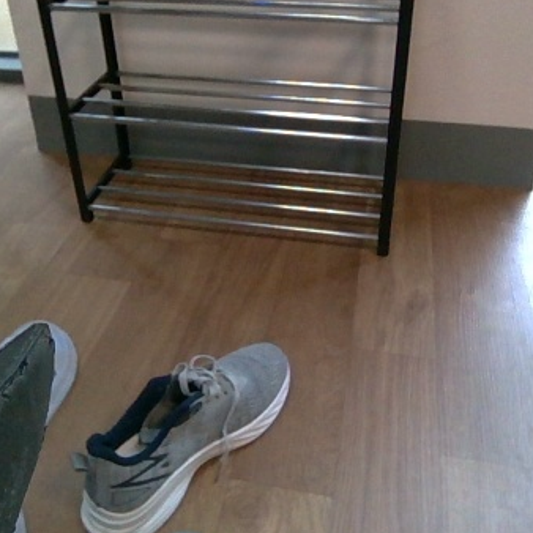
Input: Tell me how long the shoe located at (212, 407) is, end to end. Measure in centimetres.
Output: Roughly 26.3 cm at its longest.
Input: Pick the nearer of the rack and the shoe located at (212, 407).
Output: The shoe is in front.
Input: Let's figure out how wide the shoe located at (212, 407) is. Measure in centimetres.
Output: I'd estimate 9.3 cm.
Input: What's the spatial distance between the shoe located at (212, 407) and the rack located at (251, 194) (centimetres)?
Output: Straight line: 52.7 cm.
